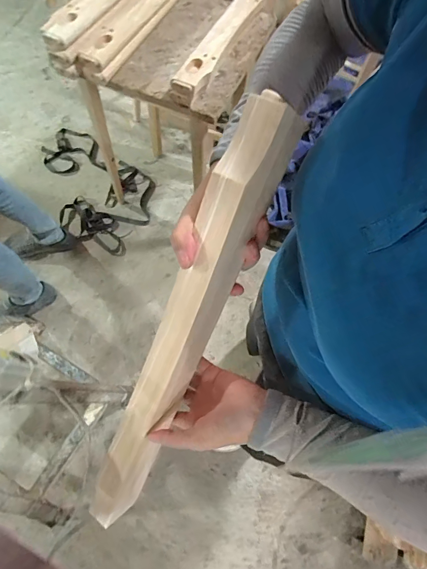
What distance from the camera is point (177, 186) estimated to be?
1.608 meters

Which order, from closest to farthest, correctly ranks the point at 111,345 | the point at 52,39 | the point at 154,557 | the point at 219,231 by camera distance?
the point at 219,231, the point at 52,39, the point at 154,557, the point at 111,345

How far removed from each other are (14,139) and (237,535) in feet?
6.386

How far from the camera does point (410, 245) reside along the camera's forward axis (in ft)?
0.659

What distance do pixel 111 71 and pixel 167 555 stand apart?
4.505 feet

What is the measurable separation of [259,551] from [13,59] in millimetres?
2656

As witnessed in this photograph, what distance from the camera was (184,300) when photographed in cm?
32.0

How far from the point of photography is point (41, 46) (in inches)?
82.92

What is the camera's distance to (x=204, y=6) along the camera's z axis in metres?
1.063

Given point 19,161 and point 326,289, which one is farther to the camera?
point 19,161

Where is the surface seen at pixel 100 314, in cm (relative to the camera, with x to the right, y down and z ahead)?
(-44.1, 11.6, 136.5)

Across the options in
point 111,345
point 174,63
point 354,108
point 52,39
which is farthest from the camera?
point 111,345

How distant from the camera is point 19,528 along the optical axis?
3.542 ft

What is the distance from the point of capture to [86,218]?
1506 millimetres

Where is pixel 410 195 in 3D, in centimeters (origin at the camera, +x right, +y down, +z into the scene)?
(11.8, -5.3, 21.0)

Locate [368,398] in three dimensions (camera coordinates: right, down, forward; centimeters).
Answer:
(10.5, 7.7, 23.8)

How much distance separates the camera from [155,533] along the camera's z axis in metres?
1.075

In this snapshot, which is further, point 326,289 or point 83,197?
point 83,197

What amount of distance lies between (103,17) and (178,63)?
0.209 meters

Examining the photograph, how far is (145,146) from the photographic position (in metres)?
1.738

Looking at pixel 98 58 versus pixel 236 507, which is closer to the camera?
pixel 98 58

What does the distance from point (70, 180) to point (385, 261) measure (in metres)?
1.666

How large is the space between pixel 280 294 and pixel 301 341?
54 mm
